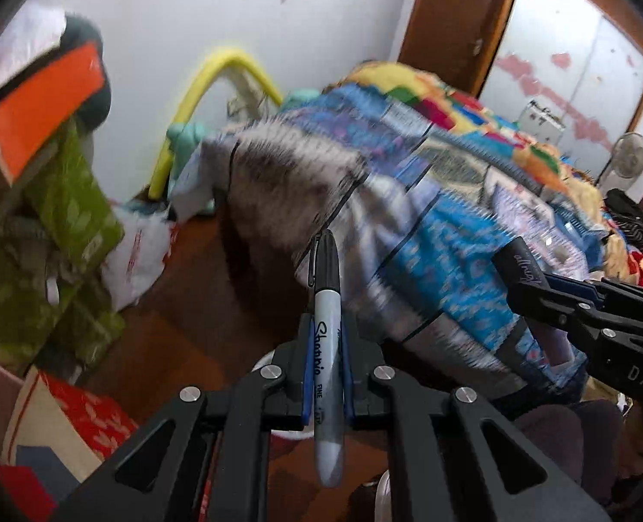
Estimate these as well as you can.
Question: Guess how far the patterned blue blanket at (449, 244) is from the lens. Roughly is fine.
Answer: The depth is 37 cm.

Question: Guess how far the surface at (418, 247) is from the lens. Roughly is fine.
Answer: The depth is 38 cm.

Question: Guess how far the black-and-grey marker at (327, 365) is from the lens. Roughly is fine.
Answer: The depth is 9 cm.

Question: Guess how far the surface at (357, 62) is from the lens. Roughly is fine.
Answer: The depth is 177 cm.

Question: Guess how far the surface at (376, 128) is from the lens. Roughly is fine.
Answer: The depth is 50 cm.

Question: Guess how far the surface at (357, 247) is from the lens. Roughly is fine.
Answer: The depth is 38 cm.

